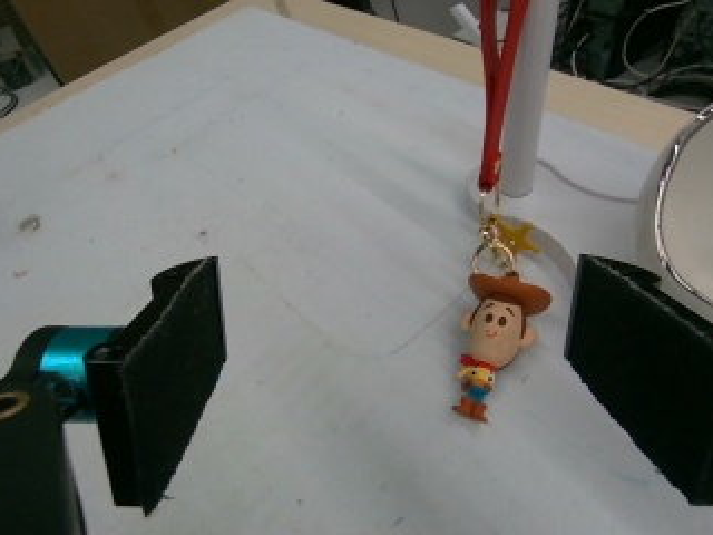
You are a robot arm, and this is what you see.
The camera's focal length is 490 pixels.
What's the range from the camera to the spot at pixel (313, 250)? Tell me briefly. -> The depth of the spot at pixel (313, 250) is 30.8 centimetres.
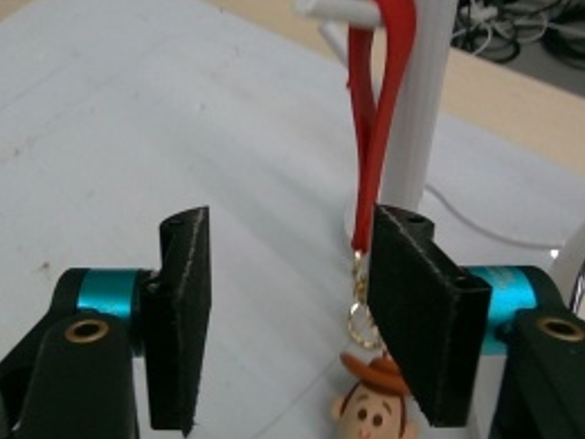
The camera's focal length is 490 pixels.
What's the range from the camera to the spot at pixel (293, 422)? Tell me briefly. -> The depth of the spot at pixel (293, 422) is 22.2 centimetres.
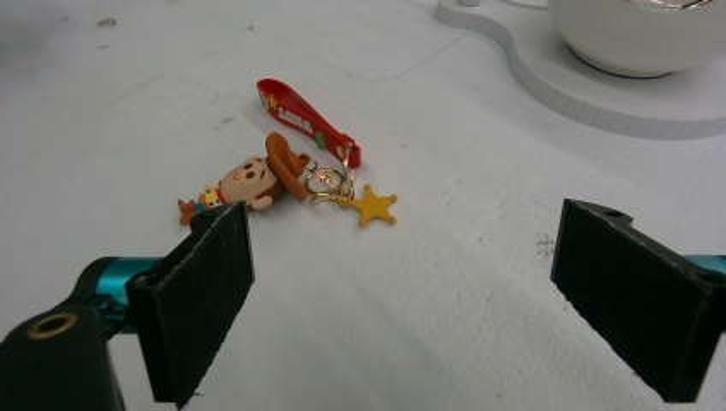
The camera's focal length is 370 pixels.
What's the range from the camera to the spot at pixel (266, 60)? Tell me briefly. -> The depth of the spot at pixel (266, 60) is 31.4 centimetres.
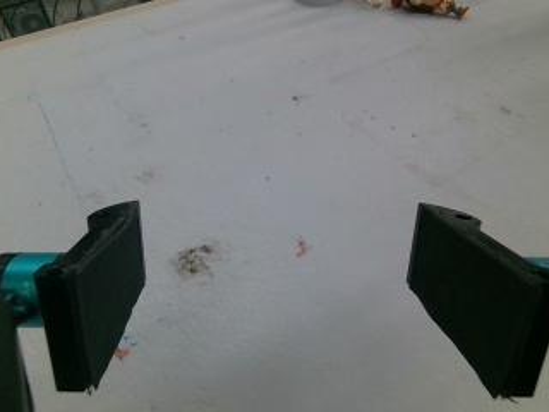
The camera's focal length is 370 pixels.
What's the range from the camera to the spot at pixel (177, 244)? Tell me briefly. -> The depth of the spot at pixel (177, 244) is 19.7 centimetres.
